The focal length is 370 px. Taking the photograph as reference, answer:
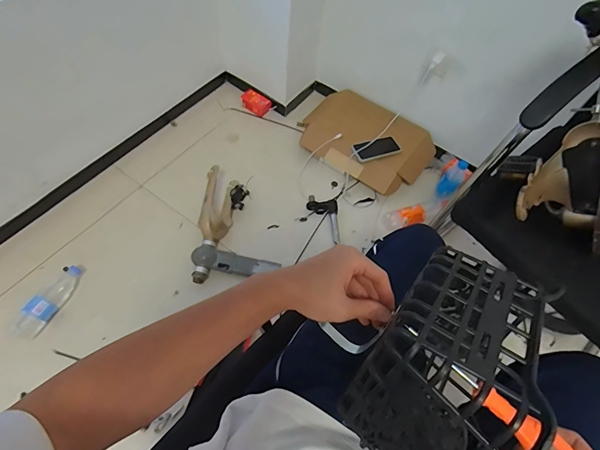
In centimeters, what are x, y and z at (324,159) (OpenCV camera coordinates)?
(8.6, -23.2, 130.8)

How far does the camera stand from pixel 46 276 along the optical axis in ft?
3.461

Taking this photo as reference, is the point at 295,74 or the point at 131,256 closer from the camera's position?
the point at 131,256

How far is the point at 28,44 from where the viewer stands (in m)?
0.899

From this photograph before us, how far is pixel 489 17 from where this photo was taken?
1.111 m

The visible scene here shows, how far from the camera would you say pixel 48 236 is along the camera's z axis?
1.111m

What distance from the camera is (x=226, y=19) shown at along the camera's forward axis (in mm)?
1364

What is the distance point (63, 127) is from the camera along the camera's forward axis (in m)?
1.098

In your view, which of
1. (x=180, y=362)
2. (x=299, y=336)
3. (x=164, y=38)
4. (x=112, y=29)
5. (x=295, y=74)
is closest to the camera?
(x=180, y=362)

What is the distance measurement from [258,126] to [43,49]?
682mm

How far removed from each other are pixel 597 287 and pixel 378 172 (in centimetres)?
70.4

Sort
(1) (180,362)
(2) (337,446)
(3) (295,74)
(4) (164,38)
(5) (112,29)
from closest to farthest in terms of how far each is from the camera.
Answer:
(1) (180,362)
(2) (337,446)
(5) (112,29)
(4) (164,38)
(3) (295,74)

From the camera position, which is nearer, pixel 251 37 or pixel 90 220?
pixel 90 220

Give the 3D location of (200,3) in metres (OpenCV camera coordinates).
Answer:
(-0.333, -0.743, 1.242)

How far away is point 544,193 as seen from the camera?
654 mm

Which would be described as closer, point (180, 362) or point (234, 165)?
point (180, 362)

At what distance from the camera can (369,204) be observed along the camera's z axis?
1.271m

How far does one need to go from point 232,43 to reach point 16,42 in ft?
2.429

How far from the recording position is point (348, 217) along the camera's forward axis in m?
1.257

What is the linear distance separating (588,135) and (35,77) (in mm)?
1248

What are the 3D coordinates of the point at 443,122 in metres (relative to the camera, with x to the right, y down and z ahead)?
(0.511, -0.365, 1.323)

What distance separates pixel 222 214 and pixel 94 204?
0.415 metres

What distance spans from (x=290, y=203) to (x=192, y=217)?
0.369 metres
